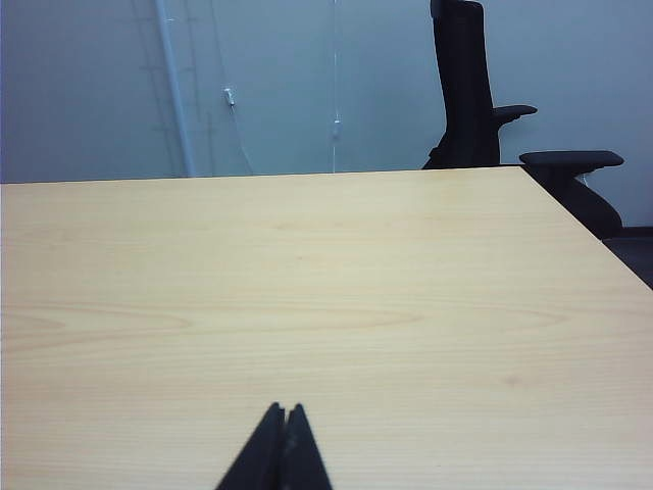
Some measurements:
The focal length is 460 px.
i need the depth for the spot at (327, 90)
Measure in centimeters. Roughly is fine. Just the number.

183

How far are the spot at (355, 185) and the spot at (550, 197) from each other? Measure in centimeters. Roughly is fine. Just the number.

26

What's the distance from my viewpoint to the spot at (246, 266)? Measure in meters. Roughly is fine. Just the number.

0.48

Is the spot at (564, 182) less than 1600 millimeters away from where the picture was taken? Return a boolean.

True

